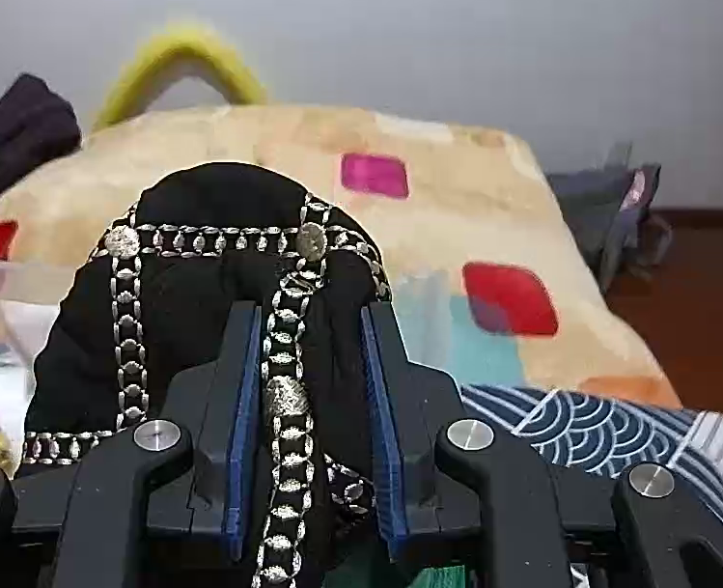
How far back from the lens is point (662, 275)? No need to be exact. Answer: 164 cm
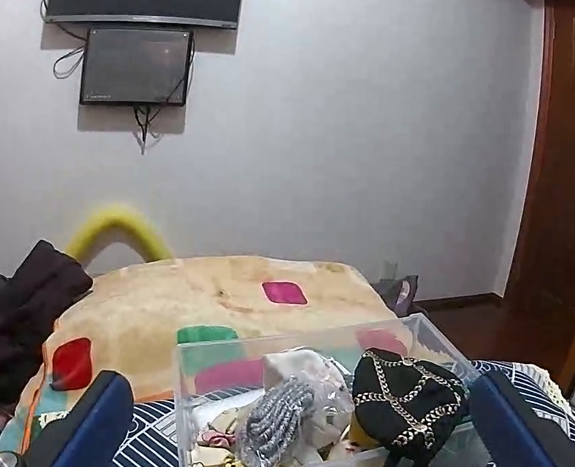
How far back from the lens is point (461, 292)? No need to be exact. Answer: 229 cm
